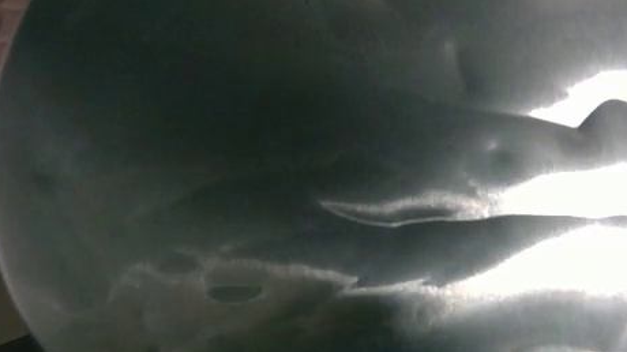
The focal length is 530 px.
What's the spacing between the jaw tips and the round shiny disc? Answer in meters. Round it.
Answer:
0.09 meters.
